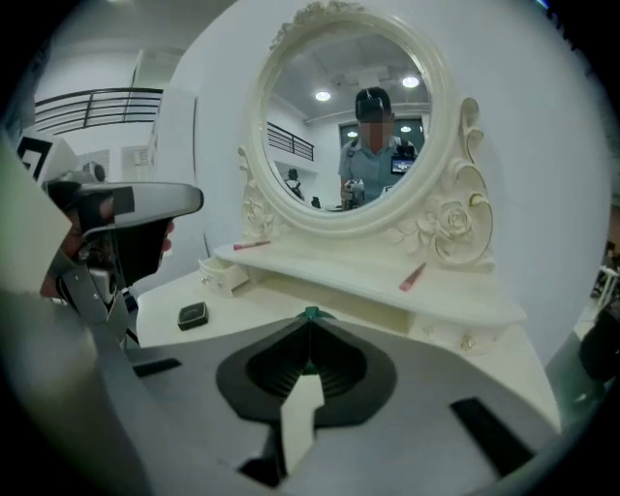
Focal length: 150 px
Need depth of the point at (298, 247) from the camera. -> 15.8 inches.
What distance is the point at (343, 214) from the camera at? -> 12.1 inches.
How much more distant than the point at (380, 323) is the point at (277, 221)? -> 7.1 inches.
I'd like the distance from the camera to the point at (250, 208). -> 18.2 inches.
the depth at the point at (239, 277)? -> 14.3 inches.
